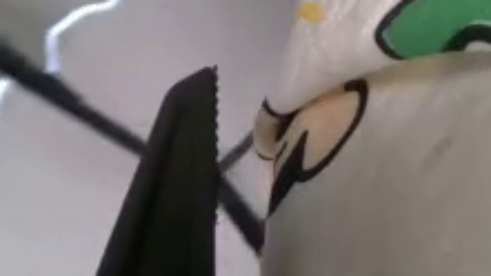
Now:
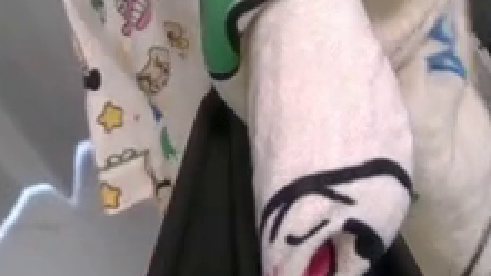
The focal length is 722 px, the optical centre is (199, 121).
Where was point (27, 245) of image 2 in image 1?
[145, 6]
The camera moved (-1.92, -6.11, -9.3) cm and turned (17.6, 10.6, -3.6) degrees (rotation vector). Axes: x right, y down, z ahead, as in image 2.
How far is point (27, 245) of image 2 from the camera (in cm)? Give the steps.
In image 1: (145, 6)
Lens distortion: small
Without the rotation = (145, 6) rotated by (-17.6, -10.6, 3.6) degrees = (7, 222)
Disparity in y = 222 − 245 = -23 px
Pixels from centre = 222 − 121 = 101 px
Depth = (focal length × move down − pixels from centre × move ahead) ÷ disparity = (722 × (-6.11) − 101 × (-9.3)) ÷ (-23) = (-4411.42 − (-939.3)) ÷ (-23) = -3472.12 ÷ (-23) = 151.0 cm
